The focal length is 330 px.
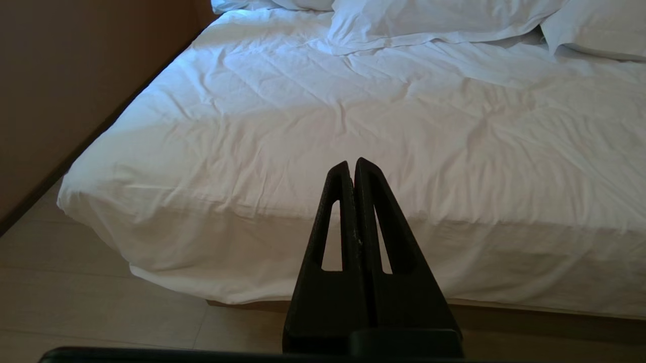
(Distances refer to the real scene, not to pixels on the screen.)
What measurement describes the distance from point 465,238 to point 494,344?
54.7 cm

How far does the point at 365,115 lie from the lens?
72.1 cm

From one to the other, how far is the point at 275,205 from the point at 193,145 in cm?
22.5

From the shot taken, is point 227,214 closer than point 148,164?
Yes

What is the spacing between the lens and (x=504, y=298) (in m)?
0.64

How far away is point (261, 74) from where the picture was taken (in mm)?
872

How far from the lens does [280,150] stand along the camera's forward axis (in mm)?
642

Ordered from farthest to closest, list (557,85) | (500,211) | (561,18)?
(561,18)
(557,85)
(500,211)

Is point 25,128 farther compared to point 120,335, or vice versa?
point 25,128

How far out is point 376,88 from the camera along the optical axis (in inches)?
32.03

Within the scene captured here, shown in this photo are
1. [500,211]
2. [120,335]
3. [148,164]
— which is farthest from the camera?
[120,335]

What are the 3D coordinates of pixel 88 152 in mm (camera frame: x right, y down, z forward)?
(-479, -68, 677)

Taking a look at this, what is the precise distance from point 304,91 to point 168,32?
6.631ft

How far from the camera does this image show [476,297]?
0.64 meters

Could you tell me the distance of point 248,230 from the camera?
614mm

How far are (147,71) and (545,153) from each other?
231.2 centimetres

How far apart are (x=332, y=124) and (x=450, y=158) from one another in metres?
0.25

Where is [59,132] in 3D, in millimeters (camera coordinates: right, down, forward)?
(-1287, -261, 1621)

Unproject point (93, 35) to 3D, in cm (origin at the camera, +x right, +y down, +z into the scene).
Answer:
(-120.5, -80.2, 174.2)

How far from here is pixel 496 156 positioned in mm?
603

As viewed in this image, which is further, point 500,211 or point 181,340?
point 181,340

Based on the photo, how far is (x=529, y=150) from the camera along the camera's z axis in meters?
0.61

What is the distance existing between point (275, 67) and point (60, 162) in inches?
55.34
